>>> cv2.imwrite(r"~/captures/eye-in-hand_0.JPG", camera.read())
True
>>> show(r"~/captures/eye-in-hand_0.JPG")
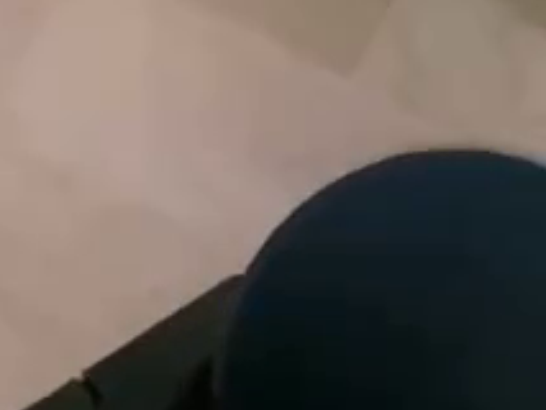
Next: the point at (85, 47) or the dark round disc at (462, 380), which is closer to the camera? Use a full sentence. Measured from the camera, the closer of the point at (85, 47) and the dark round disc at (462, 380) is the dark round disc at (462, 380).
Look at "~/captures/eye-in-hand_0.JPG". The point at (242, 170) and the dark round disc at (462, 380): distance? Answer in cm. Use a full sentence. From the point at (242, 170) to the dark round disc at (462, 380) it is 12 centimeters.
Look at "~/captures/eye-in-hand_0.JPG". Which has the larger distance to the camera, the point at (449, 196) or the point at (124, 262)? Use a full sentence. When the point at (449, 196) and the point at (124, 262) are compared by camera distance, the farther is the point at (124, 262).
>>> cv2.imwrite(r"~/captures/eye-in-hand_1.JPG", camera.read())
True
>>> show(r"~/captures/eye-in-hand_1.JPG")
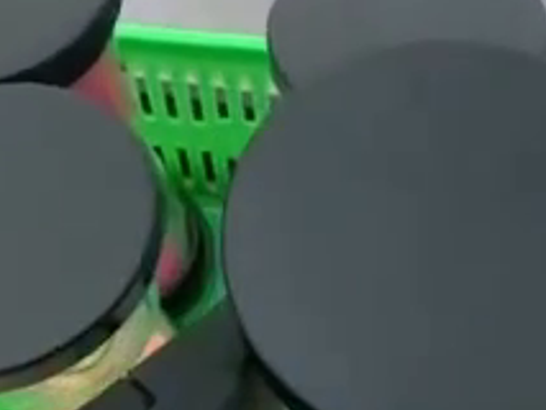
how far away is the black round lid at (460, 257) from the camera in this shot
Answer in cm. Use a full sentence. The black round lid at (460, 257) lies at roughly 8 centimeters from the camera.
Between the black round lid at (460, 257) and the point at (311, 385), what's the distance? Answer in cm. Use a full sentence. In the real scene, the black round lid at (460, 257) and the point at (311, 385) are separated by 2 centimeters, point to point.
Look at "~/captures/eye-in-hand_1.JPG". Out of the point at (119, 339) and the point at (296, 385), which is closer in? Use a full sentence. Depth-wise, of the point at (119, 339) and the point at (296, 385), the nearer is the point at (296, 385).
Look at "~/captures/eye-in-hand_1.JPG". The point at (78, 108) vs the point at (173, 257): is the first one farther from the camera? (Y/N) N
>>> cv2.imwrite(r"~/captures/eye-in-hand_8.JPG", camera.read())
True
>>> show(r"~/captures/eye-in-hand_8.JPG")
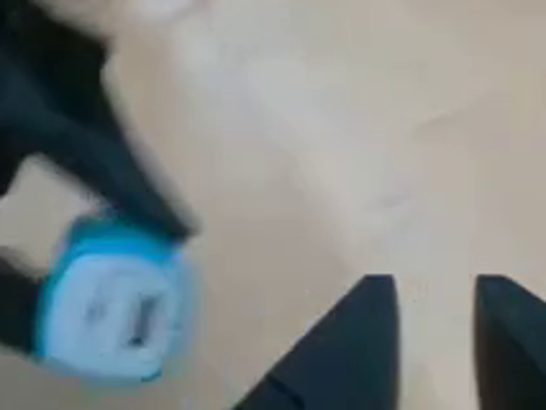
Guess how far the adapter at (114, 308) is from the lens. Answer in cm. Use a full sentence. Measured from the camera, the adapter at (114, 308) is 19 centimeters away.
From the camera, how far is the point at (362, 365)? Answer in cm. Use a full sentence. The z-distance from the camera to the point at (362, 365) is 8 centimeters.
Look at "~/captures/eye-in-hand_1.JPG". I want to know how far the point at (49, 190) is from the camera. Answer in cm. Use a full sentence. The point at (49, 190) has a depth from the camera of 12 centimeters.
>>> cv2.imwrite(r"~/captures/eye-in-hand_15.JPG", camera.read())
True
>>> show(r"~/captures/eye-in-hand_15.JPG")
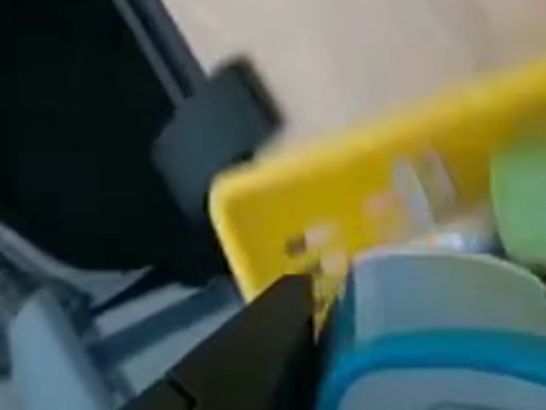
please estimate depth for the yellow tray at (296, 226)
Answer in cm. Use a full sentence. The yellow tray at (296, 226) appears at a camera distance of 19 centimeters.
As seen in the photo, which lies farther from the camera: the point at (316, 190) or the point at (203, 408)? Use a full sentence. Given the point at (316, 190) and the point at (203, 408), the farther one from the lens is the point at (316, 190).
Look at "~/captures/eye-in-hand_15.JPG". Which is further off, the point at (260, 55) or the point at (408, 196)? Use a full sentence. Of the point at (260, 55) and the point at (408, 196), the one farther from the camera is the point at (260, 55).
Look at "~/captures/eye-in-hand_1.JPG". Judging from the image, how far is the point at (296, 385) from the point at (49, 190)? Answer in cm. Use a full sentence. The direct distance between the point at (296, 385) and the point at (49, 190) works out to 6 centimeters.
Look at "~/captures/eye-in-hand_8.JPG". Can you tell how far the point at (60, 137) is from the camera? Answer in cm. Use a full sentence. The distance between the lens and the point at (60, 137) is 20 centimeters.
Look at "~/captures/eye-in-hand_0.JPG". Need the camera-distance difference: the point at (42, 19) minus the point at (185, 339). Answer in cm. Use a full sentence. The point at (42, 19) is more remote from the camera than the point at (185, 339) by 11 centimeters.
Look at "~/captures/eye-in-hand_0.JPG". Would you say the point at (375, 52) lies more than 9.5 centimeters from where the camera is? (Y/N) Y
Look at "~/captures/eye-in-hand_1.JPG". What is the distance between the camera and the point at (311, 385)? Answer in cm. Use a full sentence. The range from the camera to the point at (311, 385) is 7 centimeters.
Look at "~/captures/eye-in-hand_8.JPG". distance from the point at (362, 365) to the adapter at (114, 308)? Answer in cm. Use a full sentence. Measured in 3D, the distance from the point at (362, 365) to the adapter at (114, 308) is 12 centimeters.
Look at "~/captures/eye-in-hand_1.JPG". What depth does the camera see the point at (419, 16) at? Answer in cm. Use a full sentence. Measured from the camera, the point at (419, 16) is 14 centimeters away.
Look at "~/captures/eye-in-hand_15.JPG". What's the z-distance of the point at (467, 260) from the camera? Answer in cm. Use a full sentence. The point at (467, 260) lies at roughly 10 centimeters from the camera.
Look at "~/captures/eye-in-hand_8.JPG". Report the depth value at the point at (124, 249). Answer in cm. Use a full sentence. From the lens, the point at (124, 249) is about 19 centimeters away.
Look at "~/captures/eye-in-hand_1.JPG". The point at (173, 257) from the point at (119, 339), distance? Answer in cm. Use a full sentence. From the point at (173, 257) to the point at (119, 339) it is 10 centimeters.
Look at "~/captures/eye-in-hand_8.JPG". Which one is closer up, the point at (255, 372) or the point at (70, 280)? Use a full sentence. Depth-wise, of the point at (255, 372) and the point at (70, 280), the nearer is the point at (70, 280).
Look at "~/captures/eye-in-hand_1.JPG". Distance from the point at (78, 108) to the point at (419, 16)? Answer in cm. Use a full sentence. The 3D distance between the point at (419, 16) and the point at (78, 108) comes to 6 centimeters.
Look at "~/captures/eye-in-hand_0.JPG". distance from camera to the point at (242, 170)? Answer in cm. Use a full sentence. The camera sees the point at (242, 170) at a depth of 18 centimeters.
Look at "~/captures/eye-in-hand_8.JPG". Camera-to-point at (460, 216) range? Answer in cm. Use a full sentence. The z-distance from the camera to the point at (460, 216) is 28 centimeters.
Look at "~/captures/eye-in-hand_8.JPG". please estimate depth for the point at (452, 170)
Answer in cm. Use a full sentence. The point at (452, 170) sits 30 centimeters from the camera.
